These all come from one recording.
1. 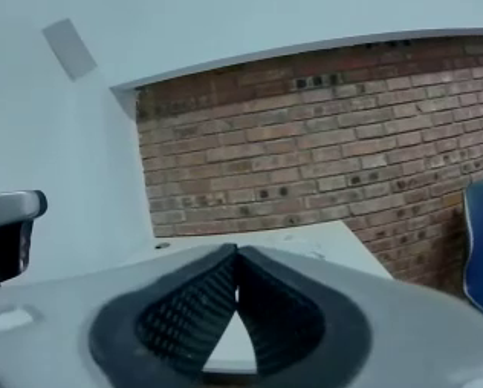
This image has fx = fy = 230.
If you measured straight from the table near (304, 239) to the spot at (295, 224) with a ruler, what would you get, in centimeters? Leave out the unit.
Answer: 13.2
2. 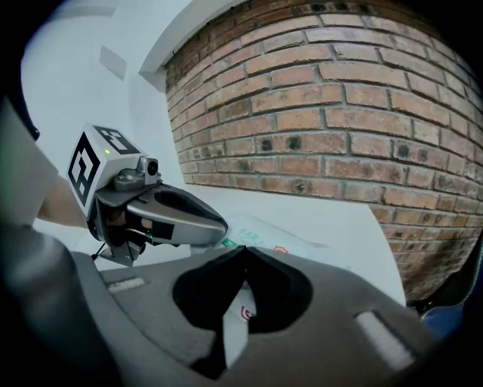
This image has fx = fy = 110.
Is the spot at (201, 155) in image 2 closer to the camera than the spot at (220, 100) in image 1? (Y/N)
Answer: Y.
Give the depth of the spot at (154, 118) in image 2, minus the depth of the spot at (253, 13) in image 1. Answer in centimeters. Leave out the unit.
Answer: -21.8
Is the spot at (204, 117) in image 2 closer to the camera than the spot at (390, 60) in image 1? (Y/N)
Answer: Y.
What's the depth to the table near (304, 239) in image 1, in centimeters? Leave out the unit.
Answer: 82.8
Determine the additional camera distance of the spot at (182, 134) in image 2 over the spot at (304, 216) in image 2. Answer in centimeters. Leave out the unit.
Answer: 23.8
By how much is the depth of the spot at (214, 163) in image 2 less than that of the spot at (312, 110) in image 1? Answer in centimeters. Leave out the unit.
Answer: 40.9
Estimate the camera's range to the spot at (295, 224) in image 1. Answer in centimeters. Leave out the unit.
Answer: 95.4
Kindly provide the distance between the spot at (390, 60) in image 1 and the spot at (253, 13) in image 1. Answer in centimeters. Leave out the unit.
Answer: 61.7
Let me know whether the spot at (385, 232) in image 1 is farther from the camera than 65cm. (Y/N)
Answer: Y.
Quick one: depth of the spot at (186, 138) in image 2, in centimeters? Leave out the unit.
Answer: 48.1
